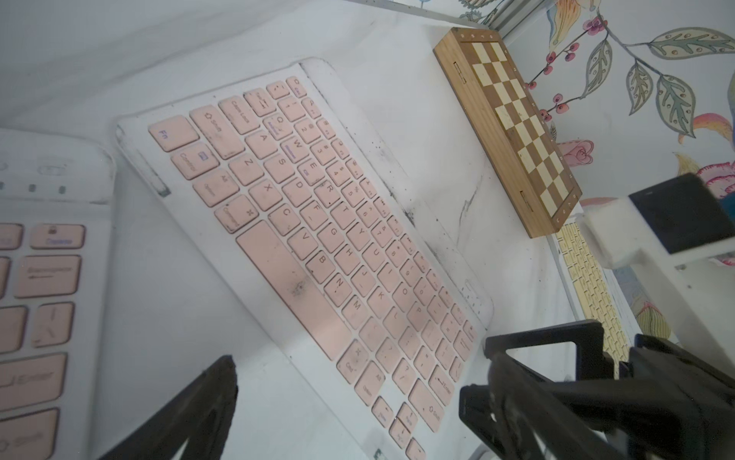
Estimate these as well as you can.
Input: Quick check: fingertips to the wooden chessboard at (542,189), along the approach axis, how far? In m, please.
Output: 0.211 metres
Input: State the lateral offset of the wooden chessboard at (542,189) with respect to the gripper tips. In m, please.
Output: 0.199 metres right
